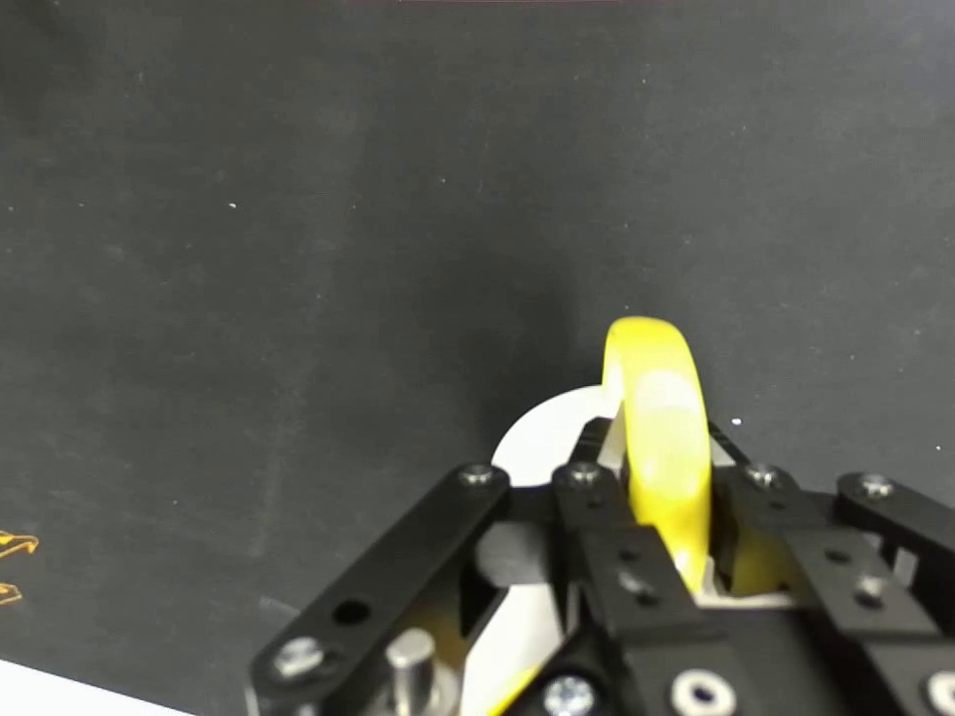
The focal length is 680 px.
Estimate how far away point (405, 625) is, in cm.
9.0
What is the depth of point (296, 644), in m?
0.08
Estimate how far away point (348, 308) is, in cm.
22.6
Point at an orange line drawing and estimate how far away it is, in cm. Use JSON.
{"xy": [2, 595], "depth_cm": 28.9}
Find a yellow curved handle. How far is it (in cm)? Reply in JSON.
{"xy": [648, 366], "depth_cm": 14.9}
